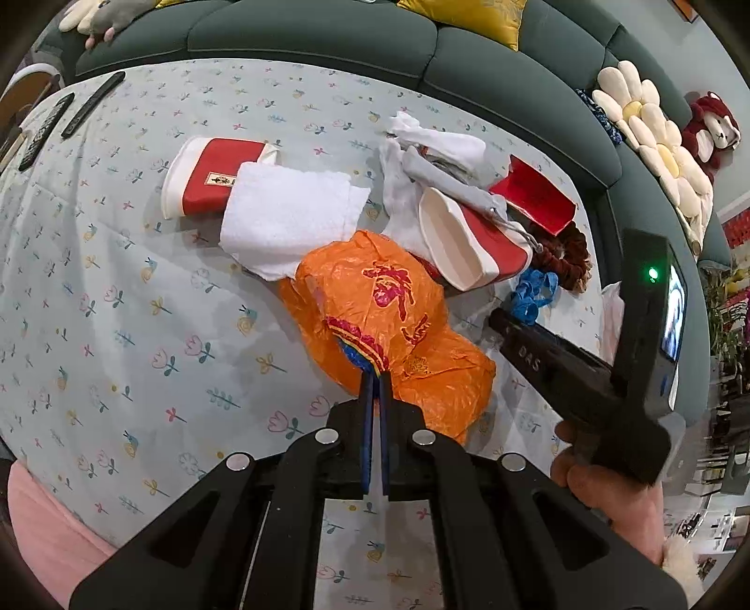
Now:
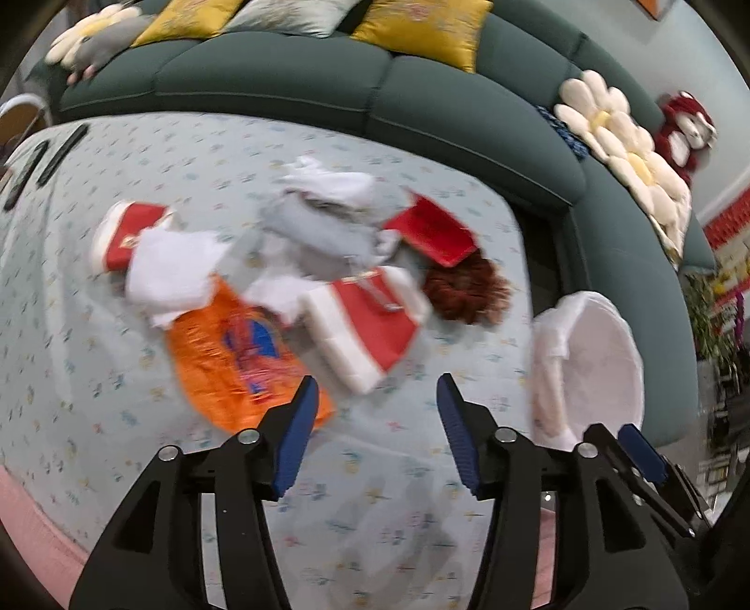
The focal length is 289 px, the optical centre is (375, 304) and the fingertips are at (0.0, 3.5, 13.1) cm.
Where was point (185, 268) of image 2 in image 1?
[312, 210]
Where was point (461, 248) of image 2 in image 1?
[563, 219]
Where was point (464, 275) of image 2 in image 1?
[559, 244]
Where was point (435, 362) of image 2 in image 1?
[542, 323]
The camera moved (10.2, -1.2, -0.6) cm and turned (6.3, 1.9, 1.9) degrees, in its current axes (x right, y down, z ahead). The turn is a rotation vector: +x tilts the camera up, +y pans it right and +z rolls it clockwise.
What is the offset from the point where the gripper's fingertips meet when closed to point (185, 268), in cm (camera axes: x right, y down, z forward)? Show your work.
In image 1: (312, 210)
Lens distortion: too large to triangulate
Depth ≈ 18.7 cm
Right of the camera ≈ -14.7 cm
Down from the camera ≈ -2.8 cm
Offset = (right, down, depth) − fingertips = (-14.7, -2.8, 18.7) − (0.0, 3.5, 13.1) = (-14.7, -6.3, 5.6) cm
Is that point where the fingertips would close? no
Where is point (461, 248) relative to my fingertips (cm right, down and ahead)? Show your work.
In image 1: (563, 219)
Lens distortion: too large to triangulate
Depth ≈ 27.3 cm
Right of the camera ≈ 8.4 cm
Down from the camera ≈ -5.6 cm
Offset = (right, down, depth) − fingertips = (8.4, -5.6, 27.3) − (0.0, 3.5, 13.1) = (8.4, -9.1, 14.2) cm
Is that point where the fingertips would close? no
